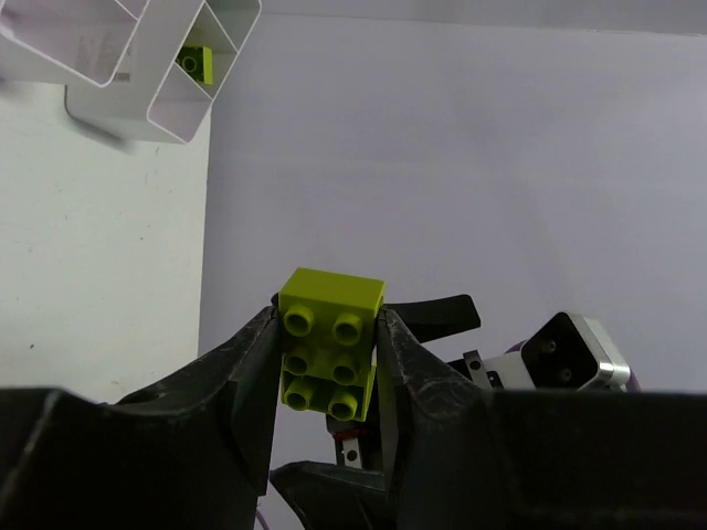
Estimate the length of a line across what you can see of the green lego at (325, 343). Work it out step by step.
True size ~ 4.8 cm
Endpoints: (318, 410), (333, 273)
Size in pixels = sqrt((333 - 318)**2 + (410 - 273)**2) = 138 px
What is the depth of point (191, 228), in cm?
64.0
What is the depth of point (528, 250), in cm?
72.3
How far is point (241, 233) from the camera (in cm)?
74.7
